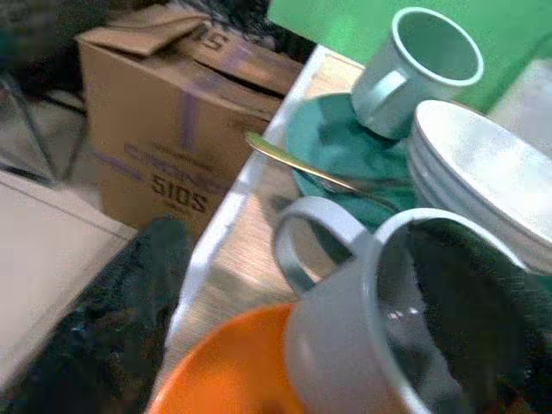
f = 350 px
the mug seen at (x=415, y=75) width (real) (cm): 6.7
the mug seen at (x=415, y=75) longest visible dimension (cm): 10.2
